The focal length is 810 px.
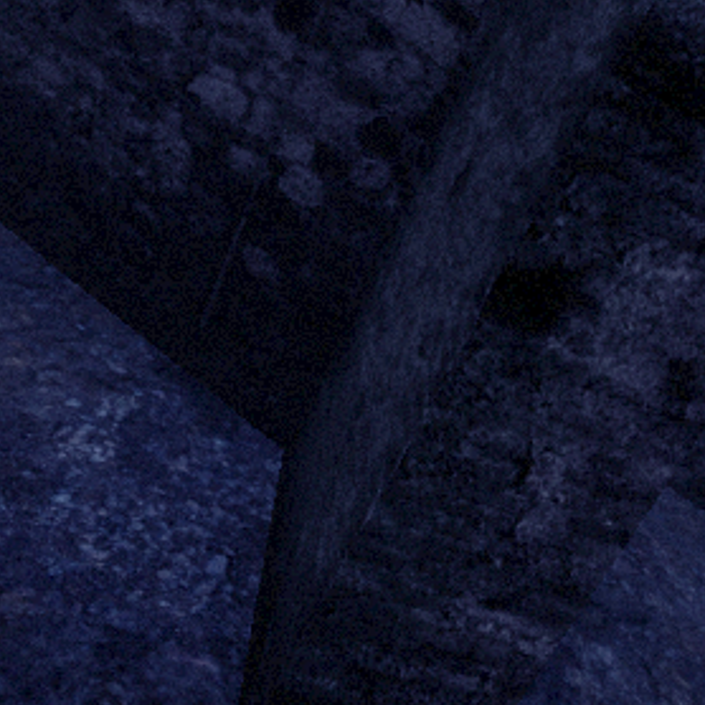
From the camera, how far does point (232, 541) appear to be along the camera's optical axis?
3156mm

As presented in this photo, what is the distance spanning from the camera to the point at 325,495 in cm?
251

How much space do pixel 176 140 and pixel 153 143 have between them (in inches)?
5.6

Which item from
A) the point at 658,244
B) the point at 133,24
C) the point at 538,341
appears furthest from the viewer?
the point at 133,24

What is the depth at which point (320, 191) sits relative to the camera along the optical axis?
11.5ft

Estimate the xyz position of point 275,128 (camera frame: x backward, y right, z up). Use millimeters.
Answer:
(-3579, -328, 1008)

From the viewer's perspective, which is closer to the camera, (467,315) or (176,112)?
(467,315)

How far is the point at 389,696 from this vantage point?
7.18ft

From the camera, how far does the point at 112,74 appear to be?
13.2 feet

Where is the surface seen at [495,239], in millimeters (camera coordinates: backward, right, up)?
(-1808, 333, 263)

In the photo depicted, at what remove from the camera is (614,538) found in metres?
1.95

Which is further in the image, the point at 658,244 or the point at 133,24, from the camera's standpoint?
the point at 133,24

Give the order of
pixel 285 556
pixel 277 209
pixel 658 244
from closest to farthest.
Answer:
pixel 658 244 < pixel 285 556 < pixel 277 209

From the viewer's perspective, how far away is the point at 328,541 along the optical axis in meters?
2.25

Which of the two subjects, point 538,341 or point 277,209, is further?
point 277,209

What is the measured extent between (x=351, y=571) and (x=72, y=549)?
3.98 feet

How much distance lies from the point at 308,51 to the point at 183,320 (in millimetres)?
1411

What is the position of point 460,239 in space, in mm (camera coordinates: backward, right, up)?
(-2129, 296, 308)

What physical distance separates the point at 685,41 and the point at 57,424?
2.72 m

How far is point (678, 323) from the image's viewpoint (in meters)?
1.70

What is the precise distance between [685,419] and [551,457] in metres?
0.32

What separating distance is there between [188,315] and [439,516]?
2.35 meters

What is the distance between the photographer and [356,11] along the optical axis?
3281 mm
